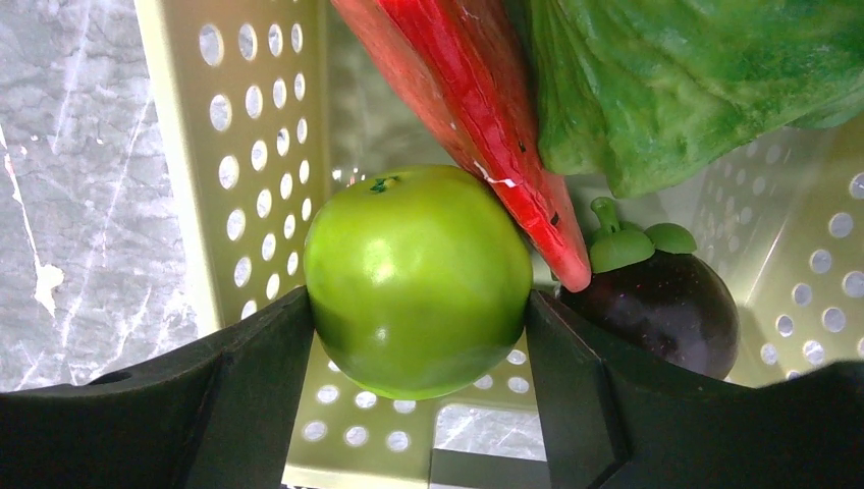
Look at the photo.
Need depth of the green apple from the camera.
[A] 44 cm
[B] 18 cm
[C] 12 cm
[D] 28 cm

C

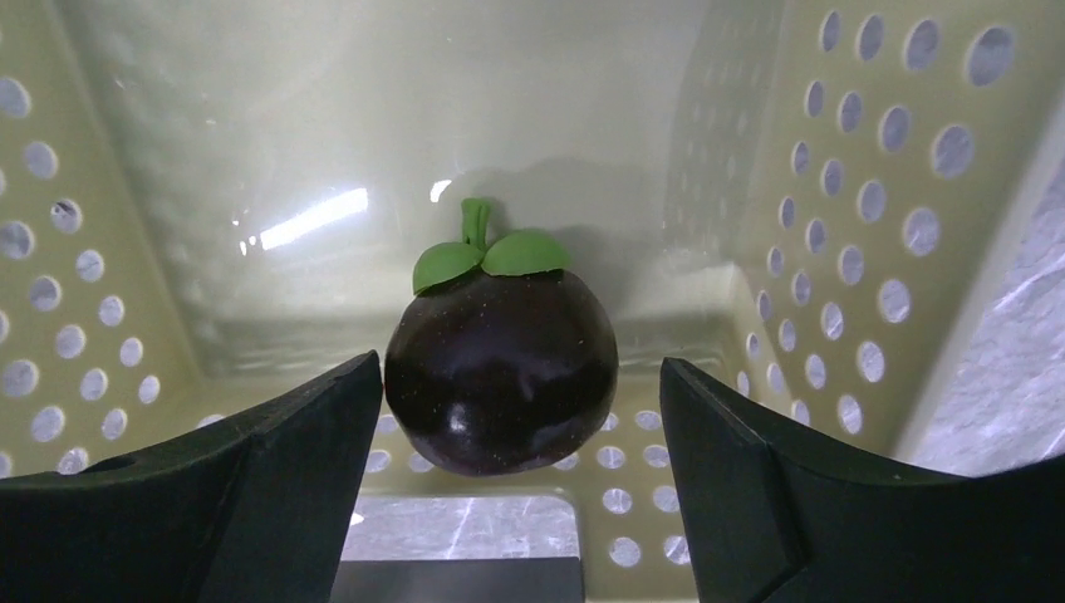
Need depth of the dark maroon ball from the camera.
[A] 6 cm
[B] 27 cm
[C] 13 cm

C

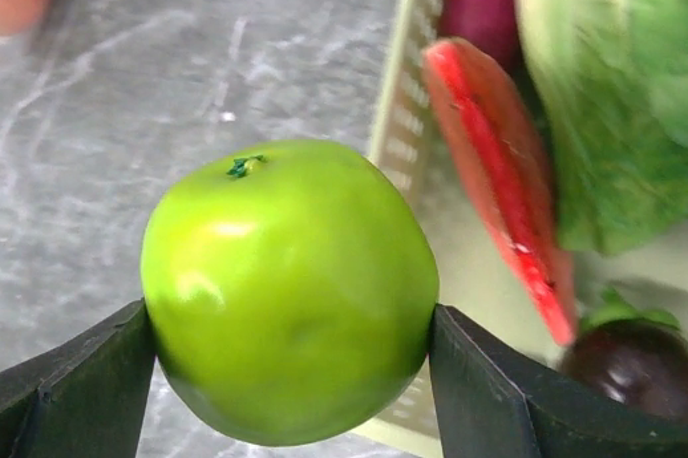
Need depth of the green apple from the camera.
[A] 6 cm
[B] 12 cm

B

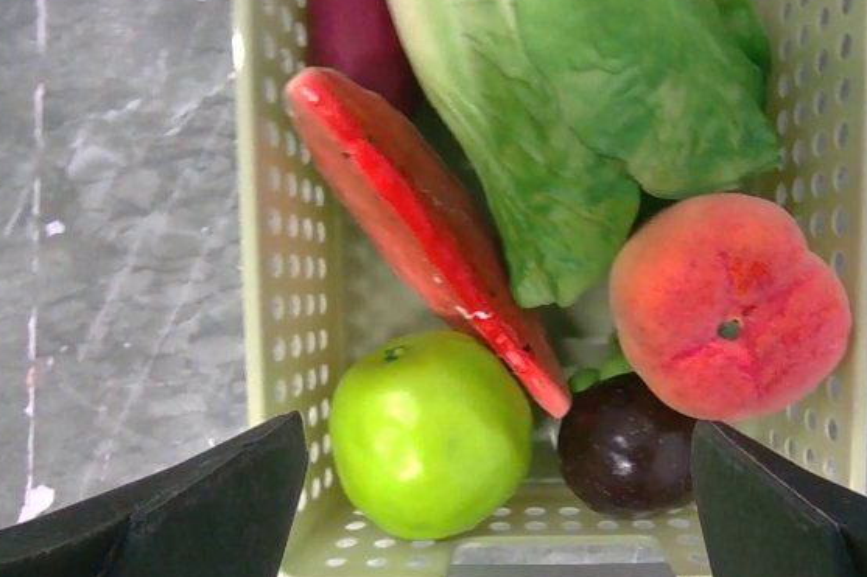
Need depth of the green apple located at <431, 420> from the camera.
[A] 23 cm
[B] 36 cm

A

